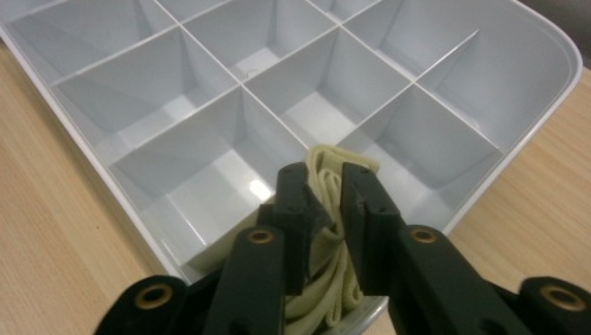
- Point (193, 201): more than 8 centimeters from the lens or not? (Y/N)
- Y
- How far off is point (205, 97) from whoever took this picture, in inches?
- About 8.9 inches.
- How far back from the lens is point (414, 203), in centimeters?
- Looks like 20.4 centimeters.
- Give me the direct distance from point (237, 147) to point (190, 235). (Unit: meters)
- Estimated: 0.066 meters.
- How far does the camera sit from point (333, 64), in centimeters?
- 21.6 centimeters or so.
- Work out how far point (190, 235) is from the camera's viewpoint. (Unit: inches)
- Roughly 7.3 inches from the viewpoint.
